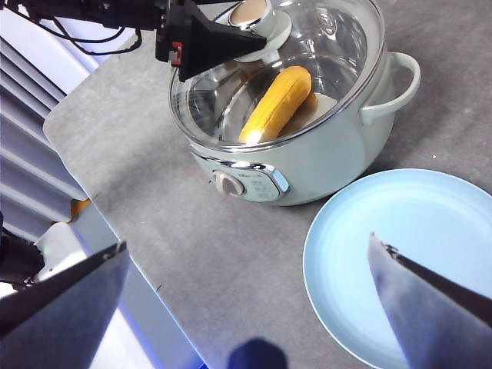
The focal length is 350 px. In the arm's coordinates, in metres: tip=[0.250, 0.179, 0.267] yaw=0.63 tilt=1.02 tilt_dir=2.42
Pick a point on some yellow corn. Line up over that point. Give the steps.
Yellow corn: at (278, 104)
Going straight down, the gripper lands at: (335, 356)
Gap right in the picture ≈ -0.021 m
Gap up in the picture ≈ 0.256 m
Picture right, in the arm's axes = (cos(yaw), sin(yaw)) = (cos(0.63), sin(0.63)) = (0.808, 0.589)
Picture up, in the arm's axes = (-sin(yaw), cos(yaw)) = (-0.589, 0.808)
Move = gap right × picture right + gap up × picture up = -0.021 × (0.808, 0.589) + 0.256 × (-0.589, 0.808) = (-0.168, 0.194) m
Target = tip + move = (0.250, 0.179) + (-0.168, 0.194) = (0.082, 0.373) m
Distance to move = √((-0.168)² + 0.194²) = 0.257 m
Lined up to begin with (within 0.02 m)? 0.257 ≥ 0.02, so no
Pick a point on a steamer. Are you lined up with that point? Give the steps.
Steamer: at (308, 158)
Going straight down, the gripper lands at: (335, 356)
Gap right in the picture ≈ 0.008 m (measured in the arm's xy plane; from this camera angle, the point appears left of the landing spot)
Gap up in the picture ≈ 0.155 m
Picture right, in the arm's axes = (cos(yaw), sin(yaw)) = (cos(0.63), sin(0.63)) = (0.808, 0.589)
Picture up, in the arm's axes = (-sin(yaw), cos(yaw)) = (-0.589, 0.808)
Move = gap right × picture right + gap up × picture up = 0.008 × (0.808, 0.589) + 0.155 × (-0.589, 0.808) = (-0.085, 0.130) m
Target = tip + move = (0.250, 0.179) + (-0.085, 0.130) = (0.165, 0.309) m
Distance to move = √((-0.085)² + 0.130²) = 0.155 m
Lined up (within 0.02 m)? 0.155 ≥ 0.02, so no
